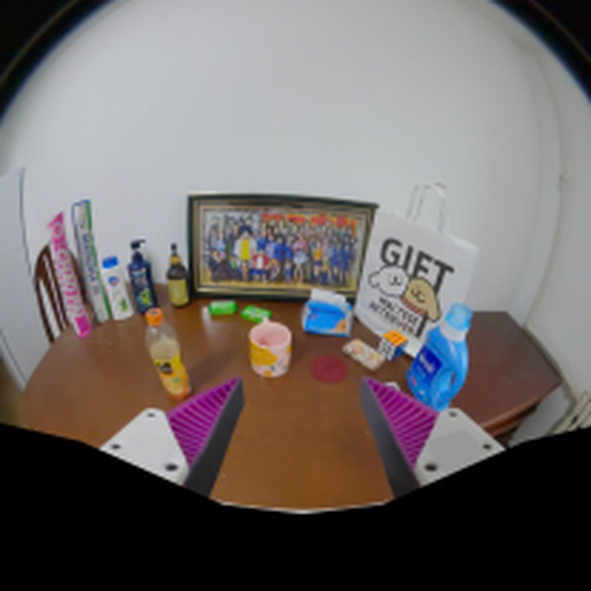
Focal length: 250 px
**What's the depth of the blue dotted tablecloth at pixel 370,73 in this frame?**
I can't find the blue dotted tablecloth in this picture.

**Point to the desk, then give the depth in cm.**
269,461, 37.8 cm

